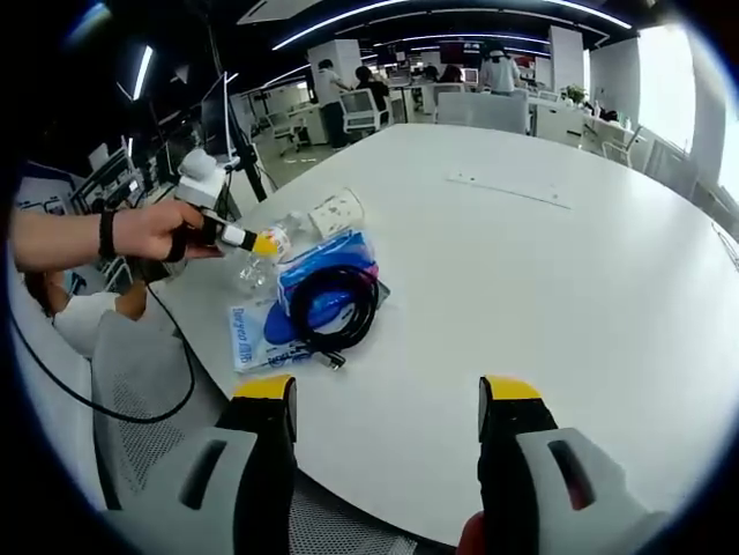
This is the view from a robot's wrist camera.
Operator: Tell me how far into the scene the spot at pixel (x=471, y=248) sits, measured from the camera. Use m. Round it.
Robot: ~0.35 meters
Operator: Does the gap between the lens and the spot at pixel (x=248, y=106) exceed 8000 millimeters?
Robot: nope
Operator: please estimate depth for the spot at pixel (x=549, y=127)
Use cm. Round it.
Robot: ~203 centimeters
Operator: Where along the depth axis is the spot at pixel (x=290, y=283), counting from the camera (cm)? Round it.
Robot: ~29 centimeters
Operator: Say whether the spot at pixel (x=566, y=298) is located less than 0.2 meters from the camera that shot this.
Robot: nope
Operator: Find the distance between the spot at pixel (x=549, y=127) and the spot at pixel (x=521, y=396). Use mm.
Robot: ~3286 millimeters
